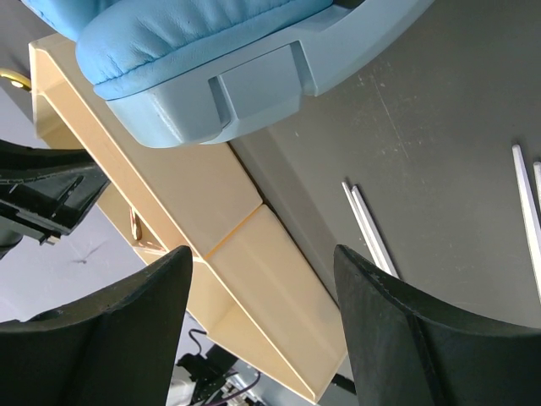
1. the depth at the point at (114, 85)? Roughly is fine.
~99 mm
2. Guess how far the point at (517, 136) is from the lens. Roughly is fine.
~125 mm
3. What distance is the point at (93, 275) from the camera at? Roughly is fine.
~859 mm
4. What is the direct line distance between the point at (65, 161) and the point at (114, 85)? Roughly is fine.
~256 mm
